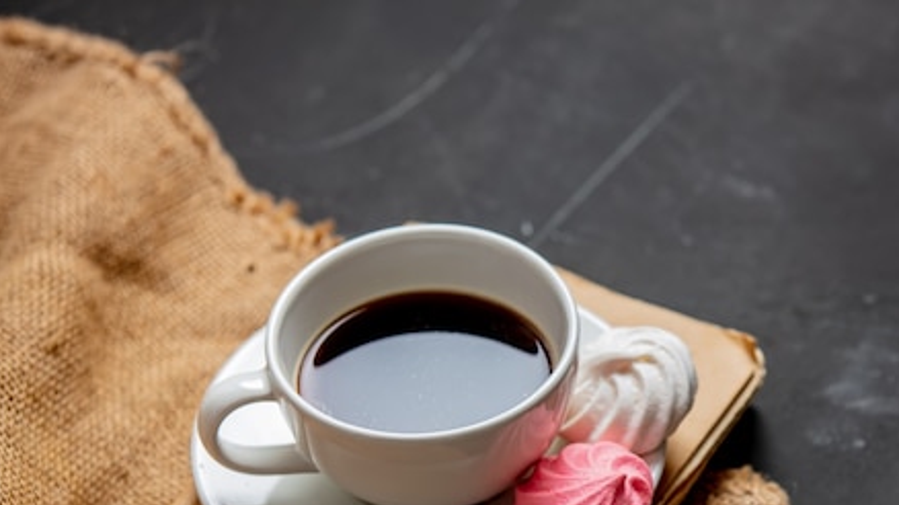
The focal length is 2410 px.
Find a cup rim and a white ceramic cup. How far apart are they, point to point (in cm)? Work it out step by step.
Cup rim: pixel (401, 237), depth: about 72.6 cm
White ceramic cup: pixel (386, 450), depth: about 67.6 cm
Offset across the image: about 6.4 cm
Depth offset = 72.6 - 67.6 = 5.0 cm
Straight-line distance = sqrt(offset across the image^2 + depth offset^2) = sqrt(6.4^2 + 5.0^2) = 8.1 cm
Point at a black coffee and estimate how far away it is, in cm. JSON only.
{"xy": [423, 362], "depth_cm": 71.9}
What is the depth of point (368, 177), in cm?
88.0
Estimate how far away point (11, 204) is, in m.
0.828
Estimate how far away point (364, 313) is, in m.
0.728
